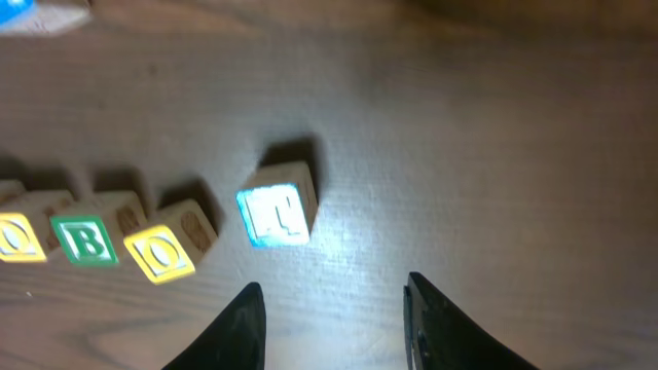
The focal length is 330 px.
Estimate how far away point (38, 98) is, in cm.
18.0
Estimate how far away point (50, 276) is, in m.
0.23
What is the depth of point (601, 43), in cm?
14.1
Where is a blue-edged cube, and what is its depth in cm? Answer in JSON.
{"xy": [278, 200], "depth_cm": 15.2}
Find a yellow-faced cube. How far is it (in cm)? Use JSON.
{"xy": [168, 247], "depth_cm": 17.0}
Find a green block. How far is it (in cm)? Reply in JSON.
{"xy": [80, 231], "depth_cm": 17.3}
